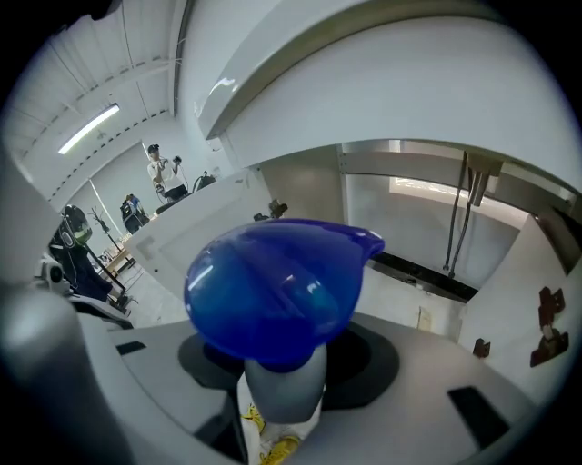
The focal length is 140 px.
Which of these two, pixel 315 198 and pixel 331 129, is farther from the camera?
pixel 315 198

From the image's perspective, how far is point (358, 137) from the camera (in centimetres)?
9.5

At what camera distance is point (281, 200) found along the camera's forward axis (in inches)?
14.60

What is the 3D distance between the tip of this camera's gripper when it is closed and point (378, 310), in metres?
0.426

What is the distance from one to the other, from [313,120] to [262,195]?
0.212 meters

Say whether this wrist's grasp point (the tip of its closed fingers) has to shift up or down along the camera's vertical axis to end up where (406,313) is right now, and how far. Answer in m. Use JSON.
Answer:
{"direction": "down", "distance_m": 0.187}

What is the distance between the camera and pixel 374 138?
86 mm

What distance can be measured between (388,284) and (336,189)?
1.392 feet

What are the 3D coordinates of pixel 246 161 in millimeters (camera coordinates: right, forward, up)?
(-84, 242, 146)

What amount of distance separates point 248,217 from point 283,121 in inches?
8.23

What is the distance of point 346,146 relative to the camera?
1.588ft

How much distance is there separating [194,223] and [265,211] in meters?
0.156

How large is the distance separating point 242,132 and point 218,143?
3.368ft

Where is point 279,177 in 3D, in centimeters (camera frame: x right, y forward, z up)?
(-2.8, 34.8, 15.5)

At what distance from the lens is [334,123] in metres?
0.100

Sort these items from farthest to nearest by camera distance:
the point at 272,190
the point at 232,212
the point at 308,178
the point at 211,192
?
the point at 308,178 > the point at 272,190 > the point at 232,212 > the point at 211,192

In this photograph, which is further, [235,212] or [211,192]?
[235,212]

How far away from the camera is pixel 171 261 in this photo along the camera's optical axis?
21.7 cm

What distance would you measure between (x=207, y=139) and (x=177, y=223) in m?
0.198

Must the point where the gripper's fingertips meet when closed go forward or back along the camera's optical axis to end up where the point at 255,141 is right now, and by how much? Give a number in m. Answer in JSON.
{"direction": "forward", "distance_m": 0.081}

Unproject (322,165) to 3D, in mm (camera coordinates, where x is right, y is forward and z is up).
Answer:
(115, 455, 252)

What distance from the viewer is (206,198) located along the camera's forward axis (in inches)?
9.09

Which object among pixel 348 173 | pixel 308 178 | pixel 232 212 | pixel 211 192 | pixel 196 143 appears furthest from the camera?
pixel 196 143

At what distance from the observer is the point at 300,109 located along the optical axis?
0.361 ft

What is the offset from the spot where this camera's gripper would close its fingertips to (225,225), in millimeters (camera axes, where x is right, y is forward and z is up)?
(-127, 166, 75)

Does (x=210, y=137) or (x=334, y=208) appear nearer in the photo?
(x=210, y=137)

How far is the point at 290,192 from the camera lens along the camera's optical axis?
391mm
